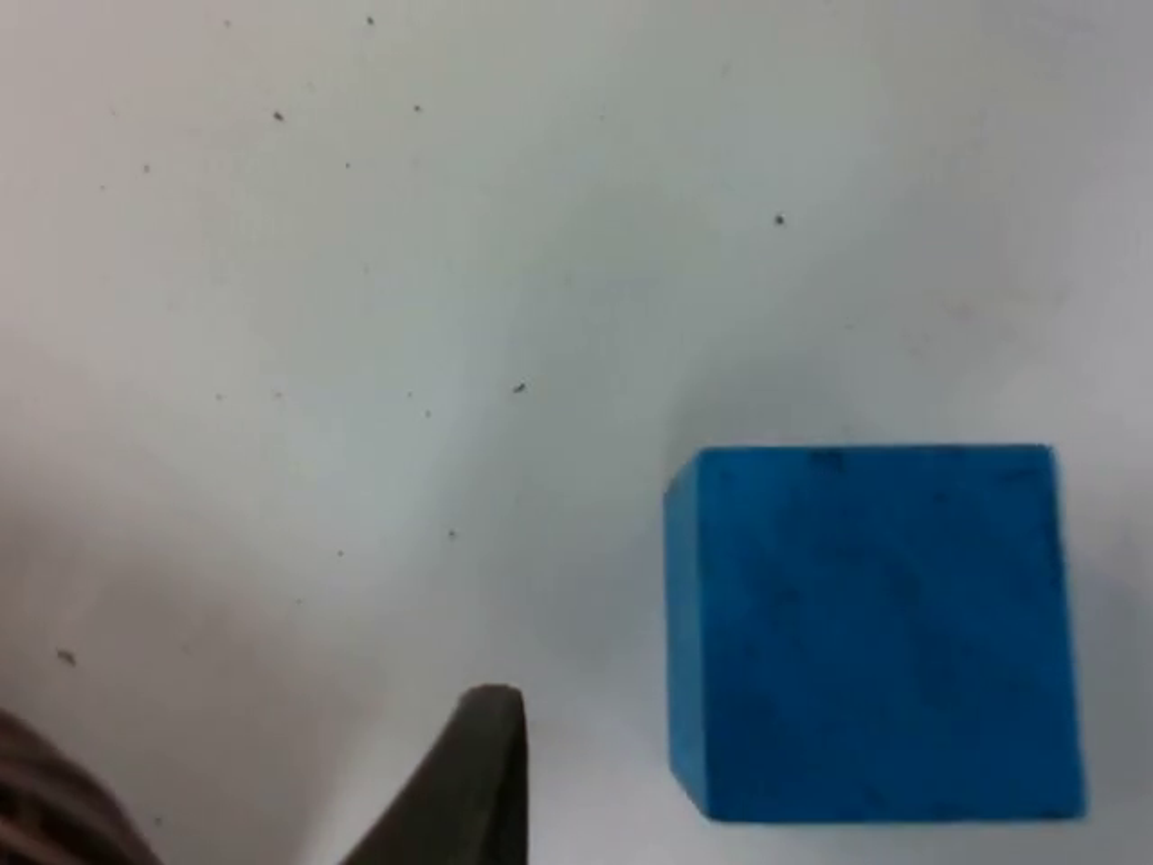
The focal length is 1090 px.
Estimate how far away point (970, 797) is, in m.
0.14
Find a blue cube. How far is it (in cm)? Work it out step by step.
Pixel: (874, 631)
Opposite edges: (872, 447), (876, 822)
Size in the image = sqrt((876 - 872)^2 + (822 - 447)^2) = 375 px
True size: about 4.9 cm
Distance from the camera = focal length * true size / size in the image = 1090 * 4.9 / 375 = 14.2 cm
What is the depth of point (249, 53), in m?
0.21
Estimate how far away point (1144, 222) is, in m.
0.21
